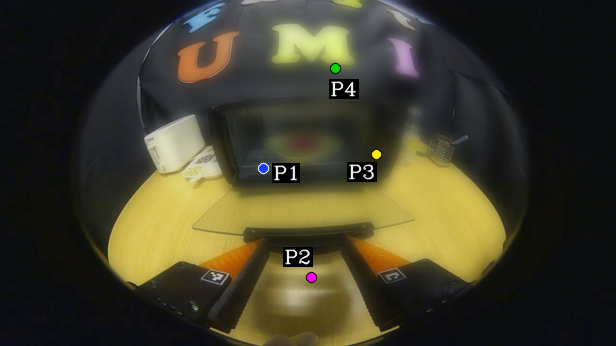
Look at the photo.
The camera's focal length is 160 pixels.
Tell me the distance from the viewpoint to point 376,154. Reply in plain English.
25 centimeters, roughly.
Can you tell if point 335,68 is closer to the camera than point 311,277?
no
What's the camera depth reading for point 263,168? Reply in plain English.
Roughly 28 centimeters from the viewpoint.
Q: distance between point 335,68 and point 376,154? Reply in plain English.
roughly 47 centimeters
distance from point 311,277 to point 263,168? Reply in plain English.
Best guess: 22 centimeters.
